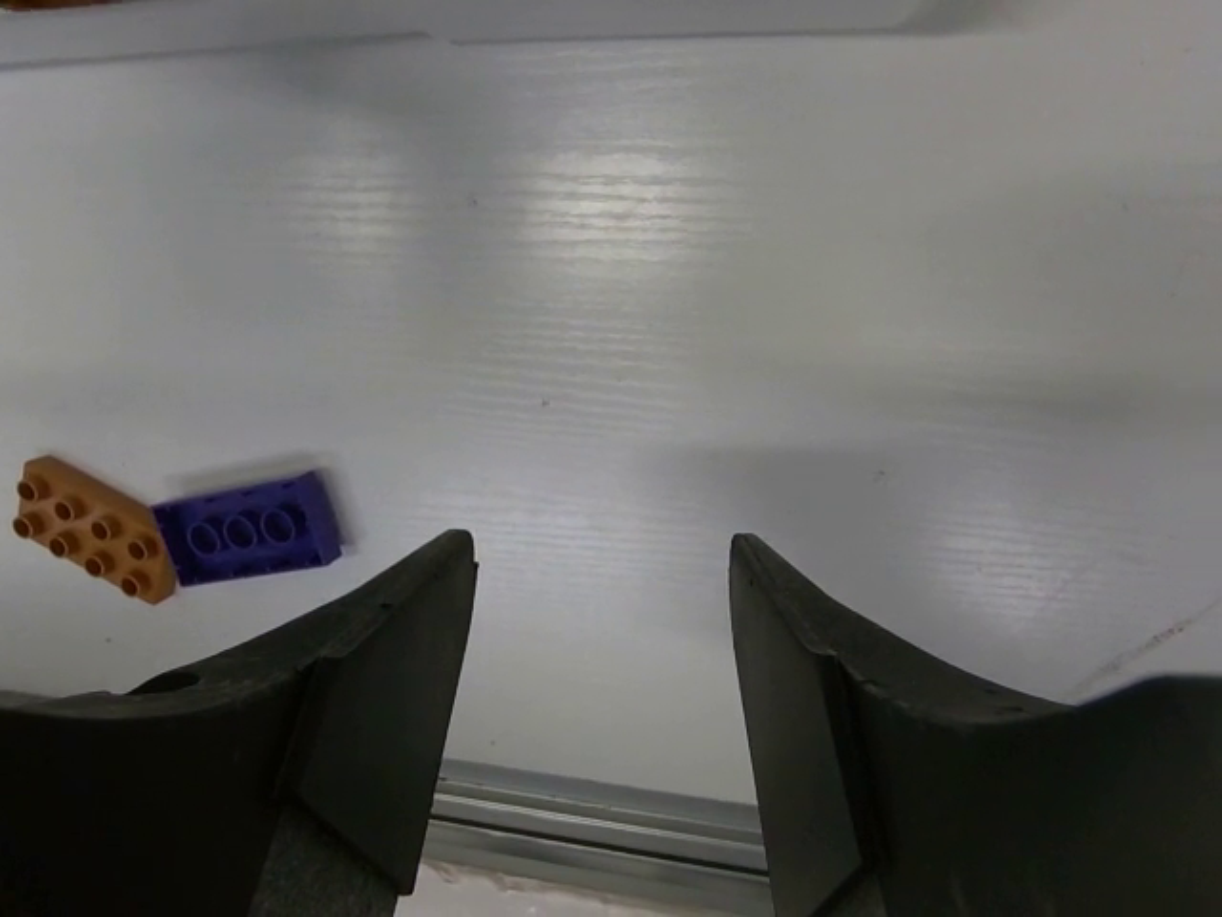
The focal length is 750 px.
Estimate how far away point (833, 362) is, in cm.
20.6
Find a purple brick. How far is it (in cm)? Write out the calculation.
Location: (273, 526)
Endpoints: (239, 488), (257, 574)
Size in pixels = sqrt((257 - 239)**2 + (574 - 488)**2) = 88 px
Real size ~ 3.1 cm
Depth = focal length * real size / size in pixels = 750 * 3.1 / 88 = 26.4 cm
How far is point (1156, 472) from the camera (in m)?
0.195
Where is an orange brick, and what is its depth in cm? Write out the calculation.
Location: (79, 516)
Endpoints: (17, 486), (172, 569)
Size in pixels = sqrt((172 - 17)**2 + (569 - 486)**2) = 176 px
Real size ~ 6.5 cm
Depth = focal length * real size / size in pixels = 750 * 6.5 / 176 = 27.7 cm
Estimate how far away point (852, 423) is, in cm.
20.9
